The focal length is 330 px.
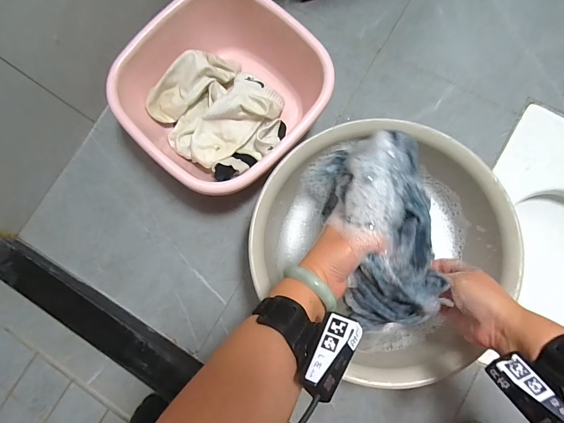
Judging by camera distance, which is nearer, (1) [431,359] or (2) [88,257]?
(1) [431,359]

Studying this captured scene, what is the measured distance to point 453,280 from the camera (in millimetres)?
379

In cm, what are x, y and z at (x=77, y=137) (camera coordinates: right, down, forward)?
(-39.2, -14.1, 62.4)

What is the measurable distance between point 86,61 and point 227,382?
55.8 cm

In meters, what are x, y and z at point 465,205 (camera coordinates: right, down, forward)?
(0.266, -0.008, 0.478)

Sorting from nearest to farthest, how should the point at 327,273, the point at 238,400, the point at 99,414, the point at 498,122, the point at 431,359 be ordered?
the point at 238,400, the point at 327,273, the point at 431,359, the point at 99,414, the point at 498,122

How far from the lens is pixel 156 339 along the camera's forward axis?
1.720 feet

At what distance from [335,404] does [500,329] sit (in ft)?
0.945

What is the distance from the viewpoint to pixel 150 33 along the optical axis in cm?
52.2

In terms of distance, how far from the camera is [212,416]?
0.762 feet

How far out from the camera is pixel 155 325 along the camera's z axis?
0.551 m

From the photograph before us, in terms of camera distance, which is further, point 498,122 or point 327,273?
point 498,122

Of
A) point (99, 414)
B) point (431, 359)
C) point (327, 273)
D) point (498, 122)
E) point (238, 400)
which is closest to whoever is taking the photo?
point (238, 400)

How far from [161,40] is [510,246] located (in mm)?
603

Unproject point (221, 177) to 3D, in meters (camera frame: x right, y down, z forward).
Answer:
(-0.100, -0.055, 0.543)

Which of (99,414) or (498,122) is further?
(498,122)

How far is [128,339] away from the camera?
1.664ft

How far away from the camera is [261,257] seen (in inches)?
17.69

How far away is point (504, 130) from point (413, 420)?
1.652 ft

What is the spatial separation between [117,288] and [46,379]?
0.600ft

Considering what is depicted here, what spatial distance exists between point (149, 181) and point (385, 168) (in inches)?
17.05

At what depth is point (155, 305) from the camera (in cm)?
55.7

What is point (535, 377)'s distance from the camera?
0.282 metres
